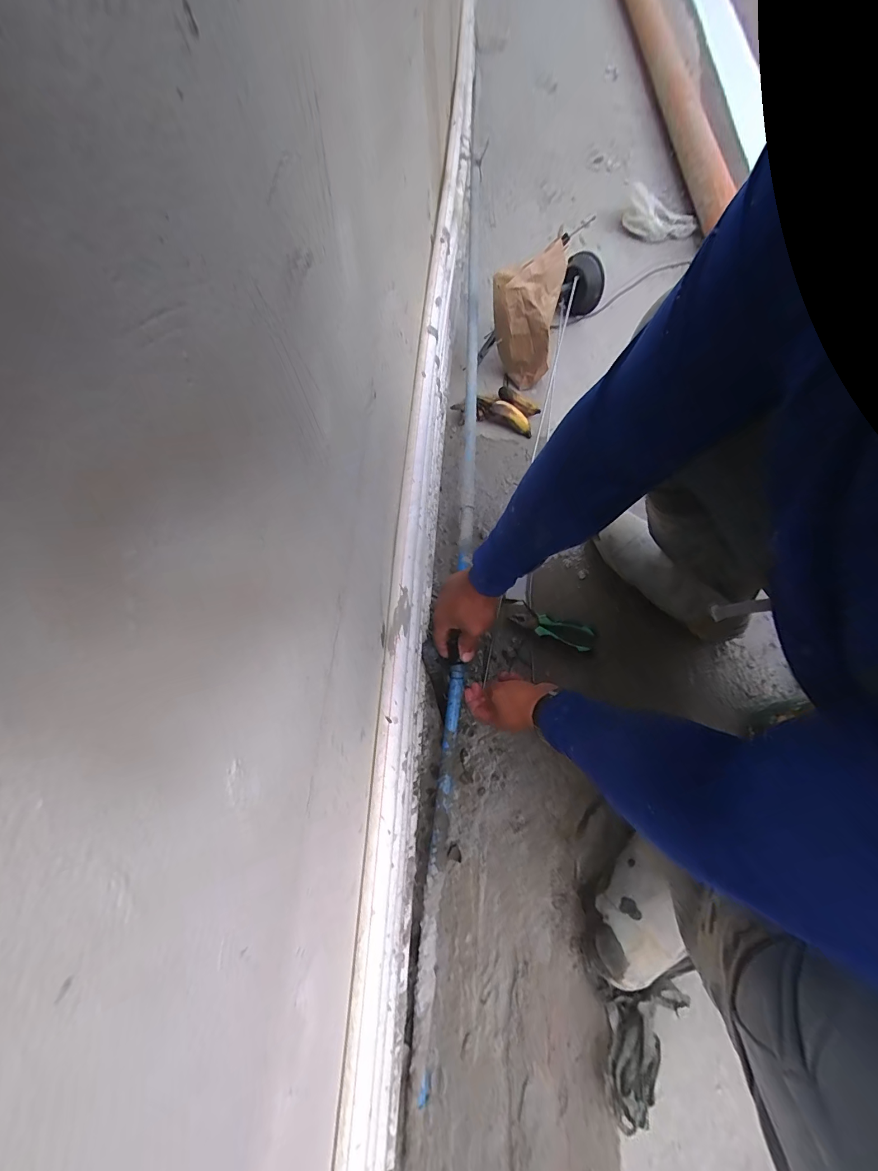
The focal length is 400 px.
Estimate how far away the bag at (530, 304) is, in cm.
81.0
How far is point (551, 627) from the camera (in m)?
0.697
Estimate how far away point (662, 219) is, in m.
1.065
